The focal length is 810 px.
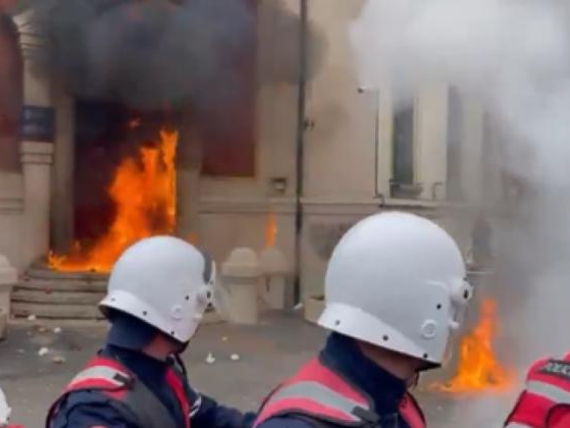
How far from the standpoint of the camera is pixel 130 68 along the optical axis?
13.1 meters

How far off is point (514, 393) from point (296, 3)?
28.5 ft

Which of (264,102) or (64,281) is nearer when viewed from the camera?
(64,281)

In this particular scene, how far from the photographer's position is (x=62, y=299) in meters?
11.6

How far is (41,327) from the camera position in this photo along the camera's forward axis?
36.0 ft

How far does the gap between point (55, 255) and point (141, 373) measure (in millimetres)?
11370

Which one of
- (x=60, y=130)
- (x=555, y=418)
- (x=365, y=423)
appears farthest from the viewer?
(x=60, y=130)

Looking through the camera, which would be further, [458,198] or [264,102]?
[264,102]

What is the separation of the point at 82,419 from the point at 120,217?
12.2m

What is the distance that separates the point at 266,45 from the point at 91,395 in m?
12.2

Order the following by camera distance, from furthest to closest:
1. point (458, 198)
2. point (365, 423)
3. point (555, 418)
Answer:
point (458, 198)
point (555, 418)
point (365, 423)

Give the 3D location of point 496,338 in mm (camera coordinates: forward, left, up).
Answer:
(7958, -2058, -1213)

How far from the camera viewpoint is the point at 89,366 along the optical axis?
2596 mm

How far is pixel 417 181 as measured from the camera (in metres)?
12.7

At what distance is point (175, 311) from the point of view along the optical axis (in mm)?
2623

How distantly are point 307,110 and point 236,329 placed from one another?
4.34 meters

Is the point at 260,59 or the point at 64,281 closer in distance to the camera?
the point at 64,281

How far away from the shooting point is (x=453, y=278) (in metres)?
1.92

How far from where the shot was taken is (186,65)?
13.0 meters

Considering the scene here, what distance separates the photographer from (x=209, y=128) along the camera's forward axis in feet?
46.0

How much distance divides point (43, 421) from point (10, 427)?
11.9ft

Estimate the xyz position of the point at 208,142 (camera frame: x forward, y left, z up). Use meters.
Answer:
(14.06, 1.33, 1.24)

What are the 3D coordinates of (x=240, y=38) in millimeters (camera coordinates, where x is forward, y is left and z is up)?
(13836, 767, 2999)
